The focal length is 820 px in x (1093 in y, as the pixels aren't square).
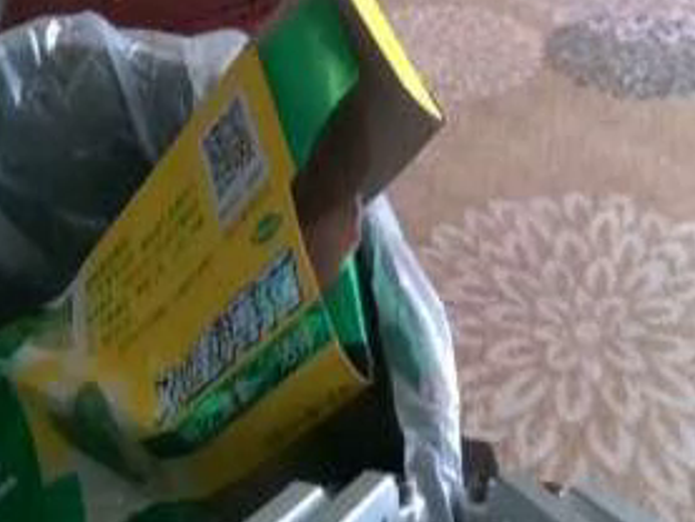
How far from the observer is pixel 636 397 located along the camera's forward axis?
77.5cm

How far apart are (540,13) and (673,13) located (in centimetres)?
23.5

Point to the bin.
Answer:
(66, 166)

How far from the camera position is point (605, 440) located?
74.2 cm

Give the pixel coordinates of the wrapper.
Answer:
[217, 294]

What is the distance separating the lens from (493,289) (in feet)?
2.99

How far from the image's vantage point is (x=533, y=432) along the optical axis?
0.76 m

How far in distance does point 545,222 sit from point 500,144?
17.0cm

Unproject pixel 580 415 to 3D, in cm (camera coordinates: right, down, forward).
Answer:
(22.0, 10.8, 76.4)

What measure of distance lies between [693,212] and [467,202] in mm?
278

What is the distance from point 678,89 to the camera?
1.21 m

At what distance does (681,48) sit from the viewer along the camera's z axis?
1312 millimetres

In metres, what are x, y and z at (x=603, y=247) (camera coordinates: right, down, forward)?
(0.302, -0.013, 0.949)

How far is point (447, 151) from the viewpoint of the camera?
1.13 metres

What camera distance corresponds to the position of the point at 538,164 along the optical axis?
3.578 ft

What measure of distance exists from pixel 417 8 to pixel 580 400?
2.874 feet
